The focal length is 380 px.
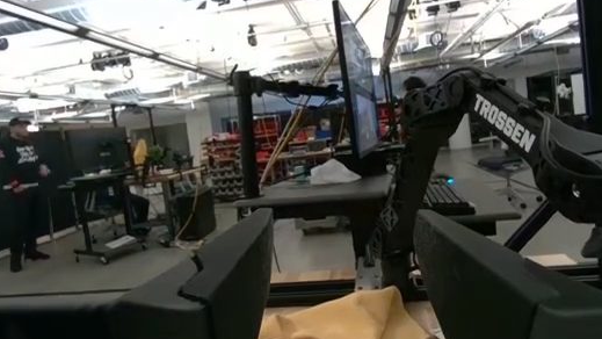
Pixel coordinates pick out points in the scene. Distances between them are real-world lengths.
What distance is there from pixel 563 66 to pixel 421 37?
1711 mm

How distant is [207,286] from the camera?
2.49 inches

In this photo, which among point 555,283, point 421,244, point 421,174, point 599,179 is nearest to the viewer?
point 555,283

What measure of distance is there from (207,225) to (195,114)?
6.147ft

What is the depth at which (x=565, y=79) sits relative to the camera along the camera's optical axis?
4.239 m

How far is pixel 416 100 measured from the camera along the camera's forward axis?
1.690 feet

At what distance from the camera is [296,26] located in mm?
4869

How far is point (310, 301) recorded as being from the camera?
733mm

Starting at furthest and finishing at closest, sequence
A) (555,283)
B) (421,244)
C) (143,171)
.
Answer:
1. (143,171)
2. (421,244)
3. (555,283)

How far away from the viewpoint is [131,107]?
200.33 inches

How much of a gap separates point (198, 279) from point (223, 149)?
409.4 centimetres

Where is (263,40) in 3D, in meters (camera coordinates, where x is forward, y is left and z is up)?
(4.916, 0.488, 1.706)

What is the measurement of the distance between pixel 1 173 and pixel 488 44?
575.4 centimetres

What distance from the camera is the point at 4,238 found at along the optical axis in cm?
389.6

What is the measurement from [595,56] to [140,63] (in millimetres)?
5315

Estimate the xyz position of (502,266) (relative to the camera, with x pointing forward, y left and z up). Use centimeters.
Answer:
(6.9, -3.7, -1.8)

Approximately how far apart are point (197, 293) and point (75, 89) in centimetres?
580.7

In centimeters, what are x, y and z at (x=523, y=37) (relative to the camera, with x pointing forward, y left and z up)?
(446.9, -273.8, 161.8)

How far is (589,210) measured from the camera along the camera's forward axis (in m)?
0.293

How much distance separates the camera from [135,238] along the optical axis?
12.744 ft

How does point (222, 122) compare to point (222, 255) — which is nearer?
point (222, 255)

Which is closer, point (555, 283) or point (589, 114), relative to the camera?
point (555, 283)
